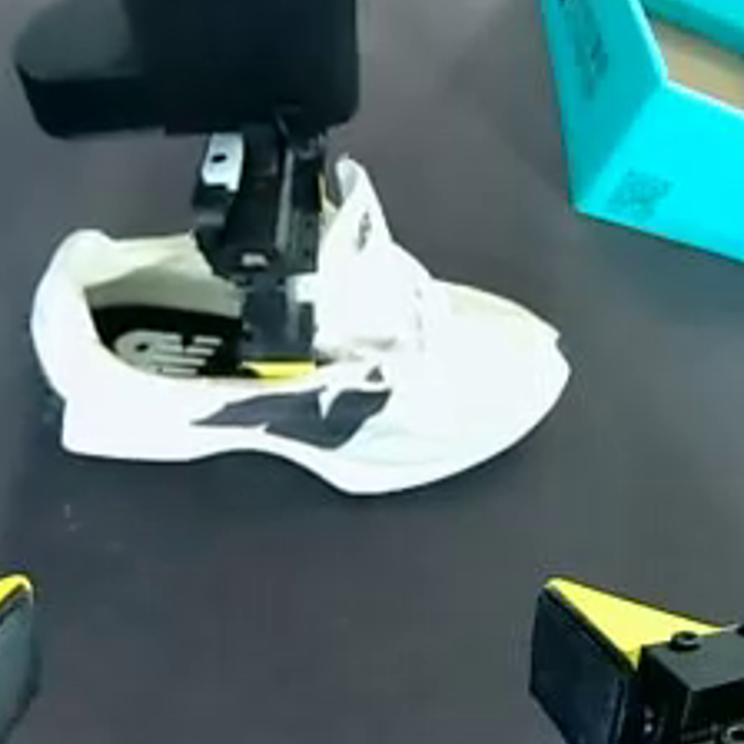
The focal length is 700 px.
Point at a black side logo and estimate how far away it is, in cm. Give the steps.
Position in the image: (320, 420)
Edges: (200, 418), (367, 418)
Size in pixels = 367 − 200 = 167 px
Actual size ≈ 8.0 cm
Depth = focal length × actual size ÷ size in pixels = 700 × 8.0 ÷ 167 = 33.5 cm
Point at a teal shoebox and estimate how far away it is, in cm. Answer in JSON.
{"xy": [725, 127], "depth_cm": 39.6}
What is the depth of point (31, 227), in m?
0.438
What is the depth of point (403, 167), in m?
0.503
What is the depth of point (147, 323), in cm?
36.5
